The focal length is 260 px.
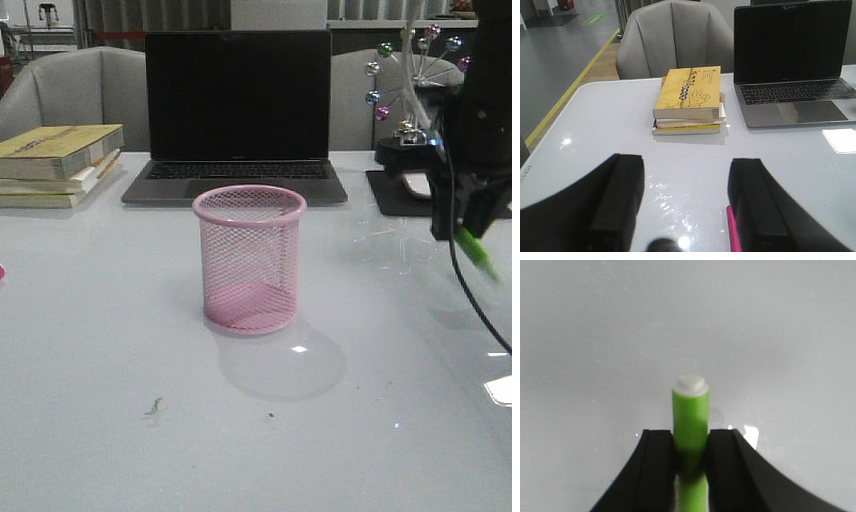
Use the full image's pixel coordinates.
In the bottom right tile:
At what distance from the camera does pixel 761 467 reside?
0.276ft

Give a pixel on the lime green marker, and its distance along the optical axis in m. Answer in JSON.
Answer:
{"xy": [690, 417], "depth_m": 0.098}

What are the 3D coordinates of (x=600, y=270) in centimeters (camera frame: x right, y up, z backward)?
(-4.7, 5.9, -14.1)

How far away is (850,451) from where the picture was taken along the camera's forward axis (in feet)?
0.54

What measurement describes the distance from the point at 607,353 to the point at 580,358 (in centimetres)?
1.6

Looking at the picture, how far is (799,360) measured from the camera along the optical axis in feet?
0.50

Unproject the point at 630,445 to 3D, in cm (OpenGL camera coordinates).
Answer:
(-3.4, -4.1, -16.2)

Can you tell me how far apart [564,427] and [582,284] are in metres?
0.09

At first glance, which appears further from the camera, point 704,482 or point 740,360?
point 740,360

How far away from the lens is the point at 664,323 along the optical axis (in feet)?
0.48

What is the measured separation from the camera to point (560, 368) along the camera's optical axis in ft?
0.50

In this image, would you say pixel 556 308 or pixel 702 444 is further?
pixel 556 308

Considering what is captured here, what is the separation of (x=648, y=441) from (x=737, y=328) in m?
0.08

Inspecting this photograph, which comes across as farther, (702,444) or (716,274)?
(716,274)

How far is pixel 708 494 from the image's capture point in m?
0.10

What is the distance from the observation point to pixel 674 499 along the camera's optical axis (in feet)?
0.31

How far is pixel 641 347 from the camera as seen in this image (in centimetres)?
15.0

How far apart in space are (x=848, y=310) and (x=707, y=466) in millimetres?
119
